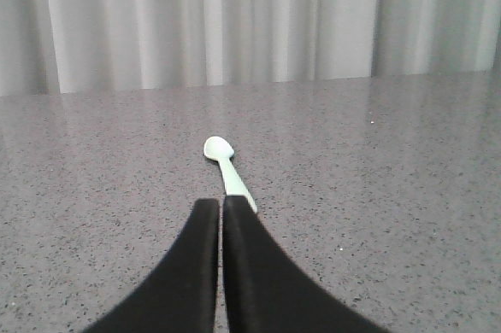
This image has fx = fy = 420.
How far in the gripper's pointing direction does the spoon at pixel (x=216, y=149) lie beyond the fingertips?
roughly 12.5 in
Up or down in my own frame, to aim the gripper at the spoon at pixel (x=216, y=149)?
down
